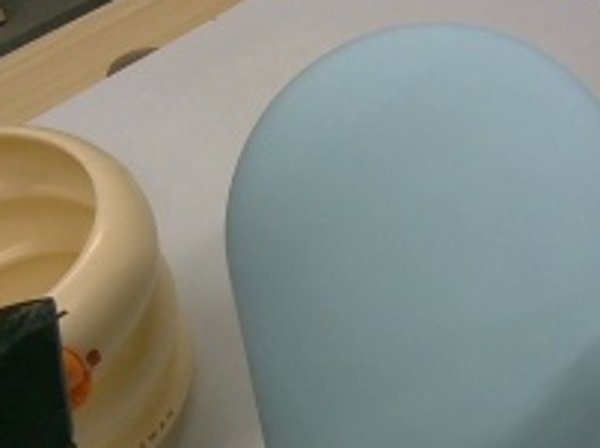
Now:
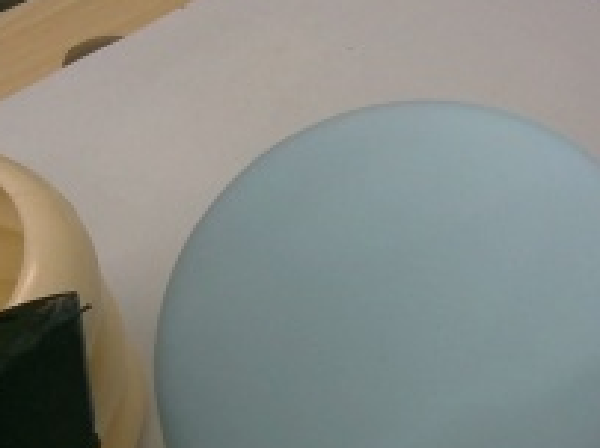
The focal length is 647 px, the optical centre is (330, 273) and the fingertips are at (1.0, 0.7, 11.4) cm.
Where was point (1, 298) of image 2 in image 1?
[68, 269]
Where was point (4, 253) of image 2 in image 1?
[72, 227]
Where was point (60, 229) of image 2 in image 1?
[126, 193]
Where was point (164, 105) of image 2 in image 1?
[200, 105]
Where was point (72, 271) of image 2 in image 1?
[131, 243]
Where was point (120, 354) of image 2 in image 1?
[171, 315]
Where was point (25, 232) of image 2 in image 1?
[98, 194]
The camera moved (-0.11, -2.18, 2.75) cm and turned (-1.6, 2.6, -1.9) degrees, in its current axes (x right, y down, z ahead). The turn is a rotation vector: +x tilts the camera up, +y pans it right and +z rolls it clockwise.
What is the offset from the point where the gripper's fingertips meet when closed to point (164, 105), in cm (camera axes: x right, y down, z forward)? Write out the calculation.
In image 1: (200, 105)
Lens distortion: small
Without the rotation = (200, 105) rotated by (1.6, -2.6, 1.9) degrees = (174, 79)
Disparity in y = 79 - 105 = -26 px
Pixels from centre = 79 - 273 = -194 px
Depth = (focal length × move down - pixels from centre × move ahead) / disparity = (647 × (-2.18) - (-194) × 2.75) / (-26) = (-1410.46 - (-533.5)) / (-26) = -876.96 / (-26) = 33.7 cm
Right of the camera = (x - centre x) × depth / focal length = (164 - 330) × 33.7 / 647 = -8.6 cm
Down from the camera = (y - centre y) × depth / focal length = (105 - 273) × 33.7 / 647 = -8.8 cm
From the fingertips = (right, down, depth) - fingertips = (-8.6, -8.8, 33.7) - (1.0, 0.7, 11.4) = (-9.6, -9.5, 22.3) cm
Between the fingers? no
